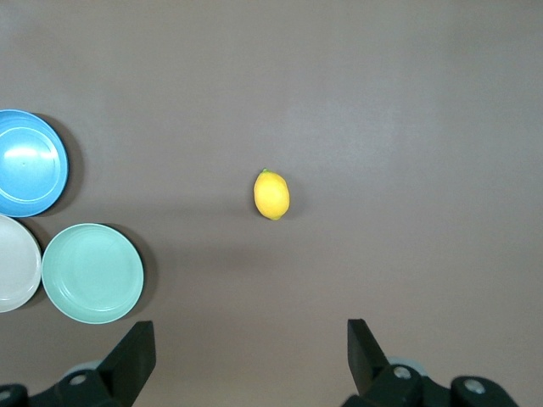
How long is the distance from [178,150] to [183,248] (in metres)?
0.184

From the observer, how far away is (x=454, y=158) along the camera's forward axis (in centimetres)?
58.7

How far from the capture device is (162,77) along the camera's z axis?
592 millimetres

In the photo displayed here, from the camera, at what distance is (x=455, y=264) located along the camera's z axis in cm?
60.6

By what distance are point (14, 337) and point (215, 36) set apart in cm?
71.0

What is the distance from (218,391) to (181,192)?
402 millimetres

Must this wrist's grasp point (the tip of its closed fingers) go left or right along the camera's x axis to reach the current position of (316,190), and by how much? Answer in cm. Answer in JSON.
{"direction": "right", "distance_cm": 9.0}

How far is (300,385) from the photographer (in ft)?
2.111

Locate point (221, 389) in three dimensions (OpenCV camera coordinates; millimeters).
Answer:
(-105, 369, 651)

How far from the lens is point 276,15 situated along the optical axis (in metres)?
0.573

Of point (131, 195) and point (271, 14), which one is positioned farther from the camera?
point (131, 195)

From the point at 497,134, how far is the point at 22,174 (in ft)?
2.863

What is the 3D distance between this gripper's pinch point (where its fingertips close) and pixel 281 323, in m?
0.498

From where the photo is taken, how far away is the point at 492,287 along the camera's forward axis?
23.94 inches

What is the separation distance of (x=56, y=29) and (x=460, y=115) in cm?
74.3

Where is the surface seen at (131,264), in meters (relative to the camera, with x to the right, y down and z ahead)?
(-0.269, 0.114, 0.620)

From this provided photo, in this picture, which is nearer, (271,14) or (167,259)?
(271,14)

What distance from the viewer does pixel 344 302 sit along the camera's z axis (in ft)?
2.042

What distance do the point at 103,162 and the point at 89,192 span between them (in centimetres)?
6.4

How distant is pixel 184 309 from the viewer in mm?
637

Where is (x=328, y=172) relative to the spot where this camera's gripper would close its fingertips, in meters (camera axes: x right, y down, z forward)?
(0.111, -0.119, 0.435)

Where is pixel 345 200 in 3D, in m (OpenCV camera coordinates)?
(0.132, -0.008, 0.603)

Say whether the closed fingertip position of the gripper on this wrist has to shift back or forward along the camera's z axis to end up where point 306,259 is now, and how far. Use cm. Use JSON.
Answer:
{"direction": "forward", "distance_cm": 45.3}

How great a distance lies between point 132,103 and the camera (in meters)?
0.599
